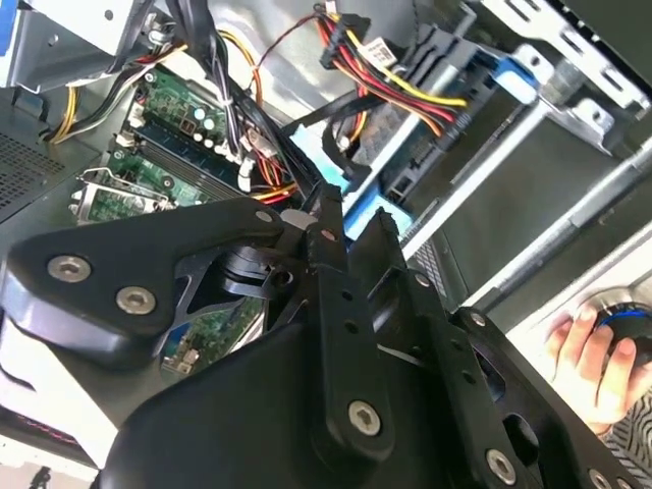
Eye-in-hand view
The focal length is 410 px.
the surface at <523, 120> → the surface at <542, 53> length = 2.6 centimeters
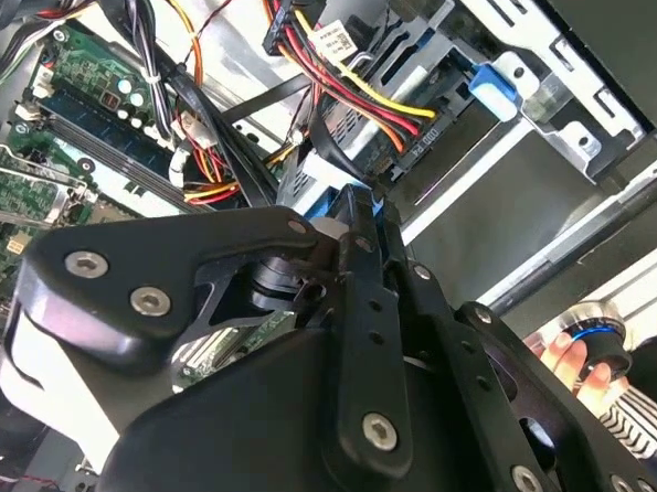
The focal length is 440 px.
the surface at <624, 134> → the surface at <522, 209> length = 7.3 centimeters
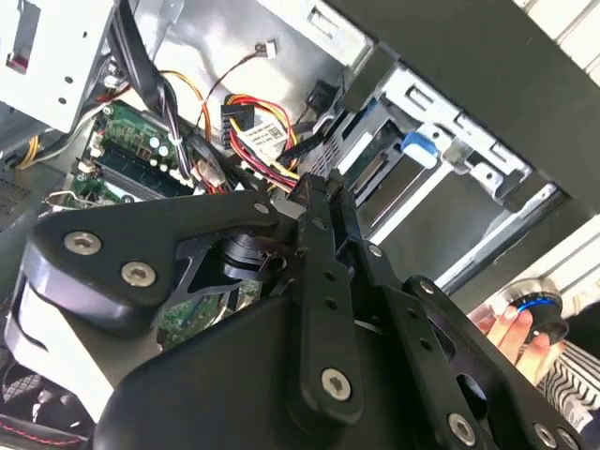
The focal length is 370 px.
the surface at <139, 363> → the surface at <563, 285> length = 50.2 centimeters
